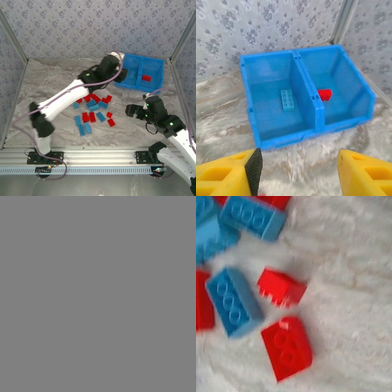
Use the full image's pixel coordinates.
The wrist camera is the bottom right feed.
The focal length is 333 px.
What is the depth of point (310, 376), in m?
0.290
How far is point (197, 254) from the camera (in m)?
0.343
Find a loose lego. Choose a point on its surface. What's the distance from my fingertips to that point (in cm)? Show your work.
Where the fingertips would meet: pixel (331, 373), depth: about 9.3 cm
Loose lego: pixel (286, 347), depth: about 28.1 cm
Forward = object depth - fingertip depth = 28.1 - 9.3 = 18.8 cm
Right of the fingertips: about -3.6 cm
Down from the fingertips: about 4.9 cm
Distance = sqrt(forward^2 + right^2 + down^2) = sqrt(18.8^2 + (-3.6)^2 + 4.9^2) = 19.8 cm
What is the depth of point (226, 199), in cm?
34.3
